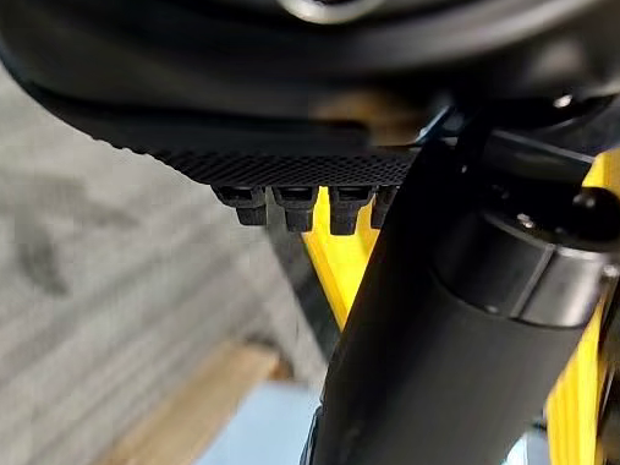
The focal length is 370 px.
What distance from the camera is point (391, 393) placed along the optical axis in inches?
2.61

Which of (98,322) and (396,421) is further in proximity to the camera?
(98,322)

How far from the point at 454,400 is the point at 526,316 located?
0.80 inches

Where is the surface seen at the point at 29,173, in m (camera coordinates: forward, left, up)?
(0.552, 0.396, 0.083)

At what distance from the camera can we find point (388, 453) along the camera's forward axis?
0.070 m

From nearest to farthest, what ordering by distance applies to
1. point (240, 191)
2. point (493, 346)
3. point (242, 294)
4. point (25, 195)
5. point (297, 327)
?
point (493, 346), point (240, 191), point (25, 195), point (242, 294), point (297, 327)

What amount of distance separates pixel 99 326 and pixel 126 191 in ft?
0.735

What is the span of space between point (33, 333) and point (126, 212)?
22.3cm

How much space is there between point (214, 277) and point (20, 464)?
40.2 cm

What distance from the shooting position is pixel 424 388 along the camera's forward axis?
0.209 feet

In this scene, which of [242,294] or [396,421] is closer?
[396,421]

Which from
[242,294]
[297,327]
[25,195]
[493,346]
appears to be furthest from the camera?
[297,327]

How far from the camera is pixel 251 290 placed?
0.806 metres

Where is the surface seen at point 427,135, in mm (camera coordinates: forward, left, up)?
(63, -20, 16)

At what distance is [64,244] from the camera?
22.82 inches

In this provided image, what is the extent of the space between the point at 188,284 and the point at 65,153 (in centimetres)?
28.5

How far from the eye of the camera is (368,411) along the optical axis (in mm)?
70

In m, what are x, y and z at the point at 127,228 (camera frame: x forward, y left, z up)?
(0.636, 0.302, 0.006)

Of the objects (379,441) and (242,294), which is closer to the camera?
(379,441)

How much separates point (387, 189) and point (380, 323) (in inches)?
2.79

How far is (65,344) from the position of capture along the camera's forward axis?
58.0 cm

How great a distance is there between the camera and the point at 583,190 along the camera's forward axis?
60 mm

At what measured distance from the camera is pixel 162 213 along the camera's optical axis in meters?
0.674
